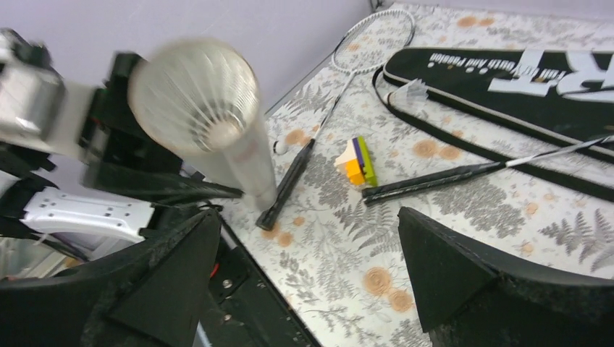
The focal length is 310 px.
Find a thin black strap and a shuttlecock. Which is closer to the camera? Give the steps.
Thin black strap: pixel (568, 181), depth ≈ 40.8 cm
Shuttlecock: pixel (405, 99), depth ≈ 55.9 cm
Compare the depths: 40.8 < 55.9
Answer: thin black strap
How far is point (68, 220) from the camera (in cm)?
46.4
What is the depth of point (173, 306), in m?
0.100
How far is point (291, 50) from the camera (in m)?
0.835
